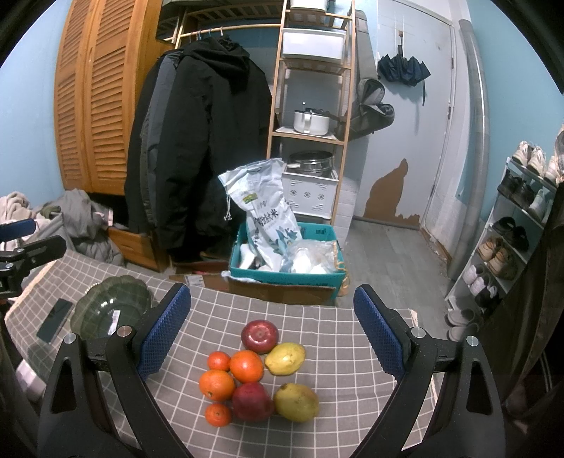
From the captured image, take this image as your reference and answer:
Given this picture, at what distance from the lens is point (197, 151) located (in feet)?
2.014

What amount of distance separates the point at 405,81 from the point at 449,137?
1.914ft

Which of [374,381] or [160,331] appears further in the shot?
[374,381]

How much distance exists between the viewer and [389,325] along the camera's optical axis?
0.240 feet

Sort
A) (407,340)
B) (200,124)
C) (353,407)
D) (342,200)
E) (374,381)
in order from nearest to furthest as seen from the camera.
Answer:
(407,340) → (353,407) → (374,381) → (200,124) → (342,200)

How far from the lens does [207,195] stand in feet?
2.450

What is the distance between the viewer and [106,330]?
357 mm

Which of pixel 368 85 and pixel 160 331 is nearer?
pixel 160 331

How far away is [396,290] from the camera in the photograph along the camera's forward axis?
1.039 m

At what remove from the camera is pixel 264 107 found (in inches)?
32.55

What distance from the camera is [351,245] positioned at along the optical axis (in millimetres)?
1406

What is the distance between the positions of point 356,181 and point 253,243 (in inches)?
28.05

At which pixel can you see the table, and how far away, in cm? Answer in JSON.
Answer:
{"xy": [317, 317], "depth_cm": 45.1}

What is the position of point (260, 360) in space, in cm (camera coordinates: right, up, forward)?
(-2.2, -23.9, 34.0)

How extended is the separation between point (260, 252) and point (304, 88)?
2.643 ft

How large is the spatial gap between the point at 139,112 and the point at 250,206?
0.544 meters

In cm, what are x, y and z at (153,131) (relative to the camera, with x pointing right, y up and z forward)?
(-38.6, 31.4, 58.1)

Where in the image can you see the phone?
[55,320]

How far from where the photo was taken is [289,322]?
1.456ft
